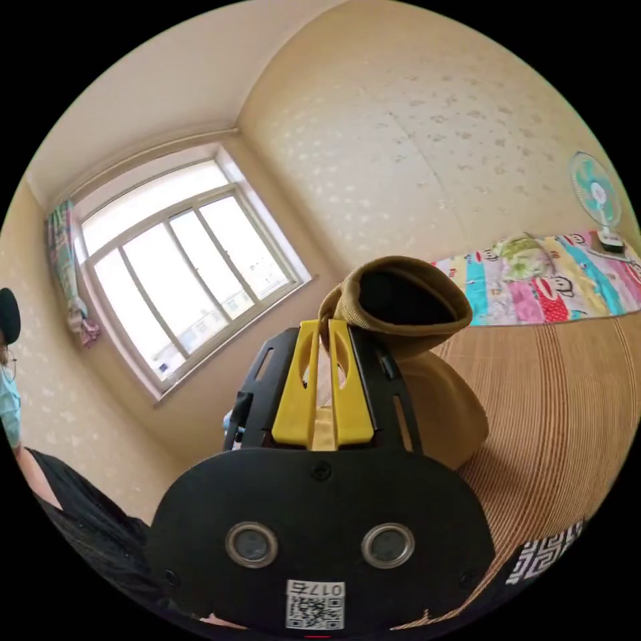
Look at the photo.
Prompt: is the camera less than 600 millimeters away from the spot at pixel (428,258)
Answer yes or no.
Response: No.

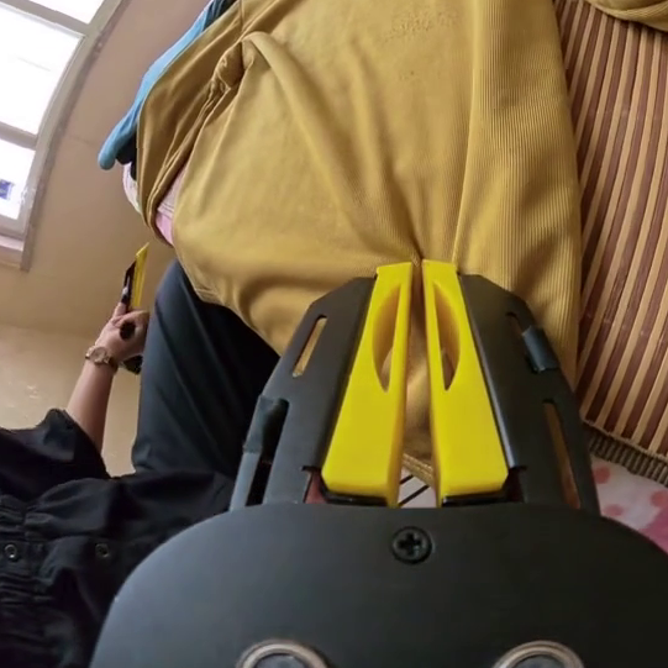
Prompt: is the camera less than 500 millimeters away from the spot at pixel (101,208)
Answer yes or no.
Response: No.

